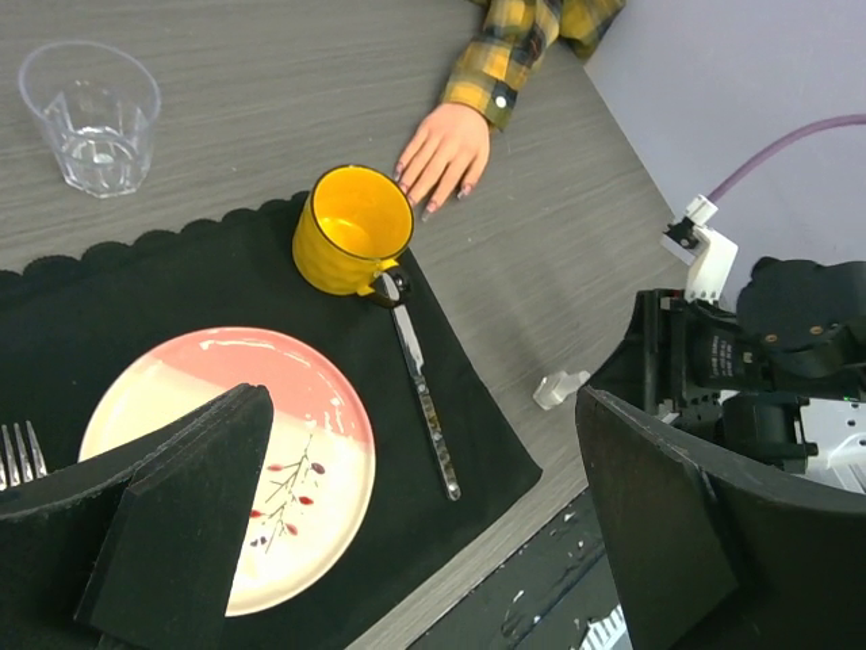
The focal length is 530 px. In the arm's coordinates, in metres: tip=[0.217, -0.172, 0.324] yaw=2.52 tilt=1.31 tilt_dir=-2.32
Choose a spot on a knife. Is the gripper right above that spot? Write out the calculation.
Knife: at (407, 335)
Going straight down, the gripper lands at: (255, 493)
Gap right in the picture ≈ 0.119 m
Gap up in the picture ≈ 0.147 m
Picture right, in the arm's axes = (cos(yaw), sin(yaw)) = (cos(2.52), sin(2.52)) = (-0.813, 0.582)
Picture up, in the arm's axes = (-sin(yaw), cos(yaw)) = (-0.582, -0.813)
Move = gap right × picture right + gap up × picture up = 0.119 × (-0.813, 0.582) + 0.147 × (-0.582, -0.813) = (-0.182, -0.050) m
New position = tip + move = (0.217, -0.172) + (-0.182, -0.050) = (0.035, -0.222) m
Length of the move = √((-0.182)² + (-0.050)²) = 0.189 m
Lined up (within 0.02 m)? 0.189 ≥ 0.02, so no
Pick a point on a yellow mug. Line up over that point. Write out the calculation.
Yellow mug: at (356, 224)
Going straight down, the gripper lands at: (255, 493)
Gap right in the picture ≈ 0.060 m
Gap up in the picture ≈ 0.246 m
Picture right, in the arm's axes = (cos(yaw), sin(yaw)) = (cos(2.52), sin(2.52)) = (-0.813, 0.582)
Picture up, in the arm's axes = (-sin(yaw), cos(yaw)) = (-0.582, -0.813)
Move = gap right × picture right + gap up × picture up = 0.060 × (-0.813, 0.582) + 0.246 × (-0.582, -0.813) = (-0.192, -0.165) m
New position = tip + move = (0.217, -0.172) + (-0.192, -0.165) = (0.025, -0.337) m
Length of the move = √((-0.192)² + (-0.165)²) = 0.253 m
Already lined up (within 0.02 m)? 0.253 ≥ 0.02, so no
